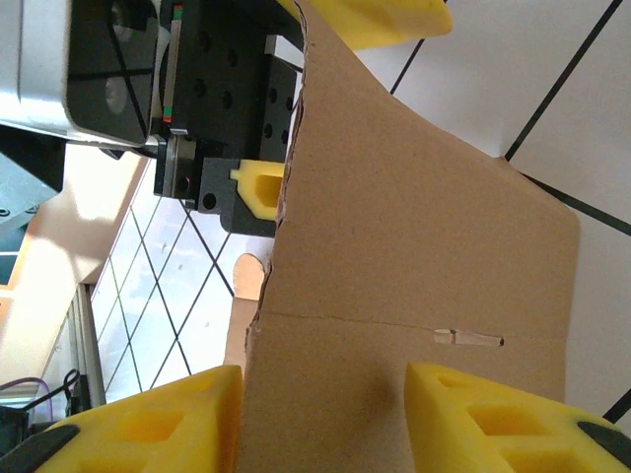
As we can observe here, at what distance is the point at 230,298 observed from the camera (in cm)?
36.0

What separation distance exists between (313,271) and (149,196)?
0.556m

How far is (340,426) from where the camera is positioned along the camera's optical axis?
85 millimetres

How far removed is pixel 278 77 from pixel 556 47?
0.454ft

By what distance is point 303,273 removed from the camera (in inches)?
3.13

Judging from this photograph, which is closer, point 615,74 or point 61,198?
point 615,74

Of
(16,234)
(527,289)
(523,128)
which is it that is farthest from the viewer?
(16,234)

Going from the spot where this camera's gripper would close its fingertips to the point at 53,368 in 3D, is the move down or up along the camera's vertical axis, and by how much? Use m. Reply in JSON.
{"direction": "down", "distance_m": 0.223}

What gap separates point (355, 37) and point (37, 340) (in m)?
0.914

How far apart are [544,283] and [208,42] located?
0.153 metres

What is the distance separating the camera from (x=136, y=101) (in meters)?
0.119

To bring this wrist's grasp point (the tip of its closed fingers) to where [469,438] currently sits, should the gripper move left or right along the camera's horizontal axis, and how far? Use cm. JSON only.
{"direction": "right", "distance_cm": 2.1}

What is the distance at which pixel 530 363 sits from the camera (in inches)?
5.56

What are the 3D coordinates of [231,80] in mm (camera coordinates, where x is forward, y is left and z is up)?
(151, 33, 62)

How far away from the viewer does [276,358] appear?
0.249 ft

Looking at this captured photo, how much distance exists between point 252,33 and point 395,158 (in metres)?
0.100

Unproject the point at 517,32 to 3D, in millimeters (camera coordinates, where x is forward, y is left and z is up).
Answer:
(207, -108, 112)

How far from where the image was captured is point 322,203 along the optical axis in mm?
83

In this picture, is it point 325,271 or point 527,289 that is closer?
point 325,271

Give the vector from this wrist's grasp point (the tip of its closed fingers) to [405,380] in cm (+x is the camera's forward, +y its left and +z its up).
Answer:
(0.1, -2.0, 0.1)

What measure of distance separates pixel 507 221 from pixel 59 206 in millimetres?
751

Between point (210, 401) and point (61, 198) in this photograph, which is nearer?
point (210, 401)

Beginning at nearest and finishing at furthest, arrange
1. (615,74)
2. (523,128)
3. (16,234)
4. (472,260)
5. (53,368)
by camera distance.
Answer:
(472,260)
(615,74)
(523,128)
(16,234)
(53,368)

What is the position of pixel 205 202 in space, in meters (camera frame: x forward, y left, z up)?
(0.145, 0.041, 0.014)

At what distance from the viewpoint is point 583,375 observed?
0.516 ft

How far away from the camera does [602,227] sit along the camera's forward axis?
0.162 meters

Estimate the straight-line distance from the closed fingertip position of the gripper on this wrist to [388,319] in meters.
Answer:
0.022
